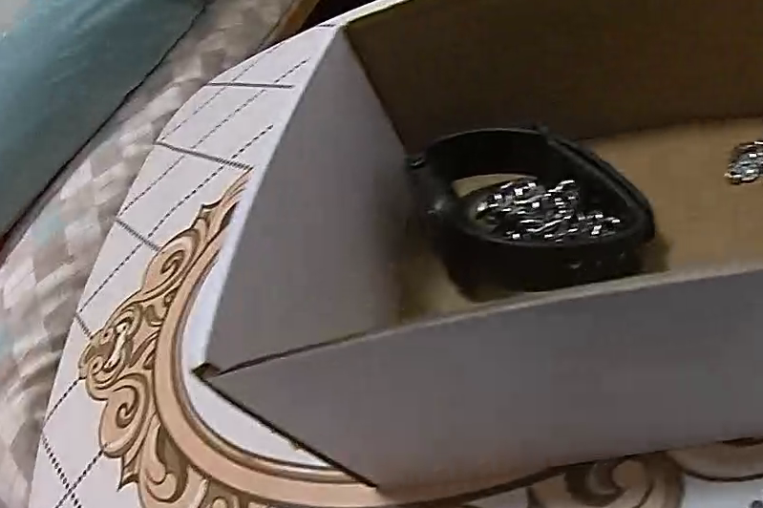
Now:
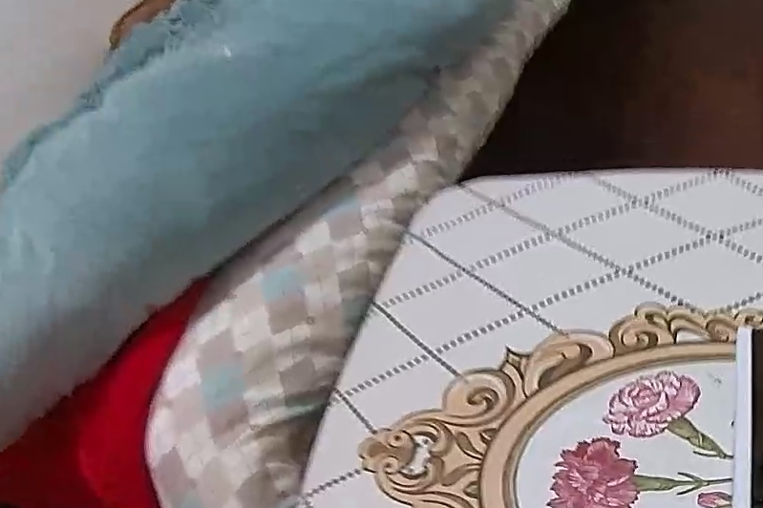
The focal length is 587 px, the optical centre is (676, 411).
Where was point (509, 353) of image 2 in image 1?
[202, 208]
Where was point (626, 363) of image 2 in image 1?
hidden
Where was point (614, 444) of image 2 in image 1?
hidden
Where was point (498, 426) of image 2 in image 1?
[179, 284]
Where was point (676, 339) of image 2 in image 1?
hidden
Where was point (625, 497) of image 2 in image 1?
hidden
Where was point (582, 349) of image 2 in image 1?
hidden
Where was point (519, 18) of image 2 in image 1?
out of view
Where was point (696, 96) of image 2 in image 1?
out of view
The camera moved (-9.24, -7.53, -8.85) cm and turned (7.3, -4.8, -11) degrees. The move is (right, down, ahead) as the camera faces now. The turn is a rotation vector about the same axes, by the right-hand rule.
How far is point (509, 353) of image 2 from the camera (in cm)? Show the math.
Same point in image 1: (202, 208)
Lens distortion: too large to triangulate
Depth ≈ 31.4 cm
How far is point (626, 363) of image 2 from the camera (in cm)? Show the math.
Same point in image 1: hidden, so can't triangulate
Depth ≈ 30.7 cm
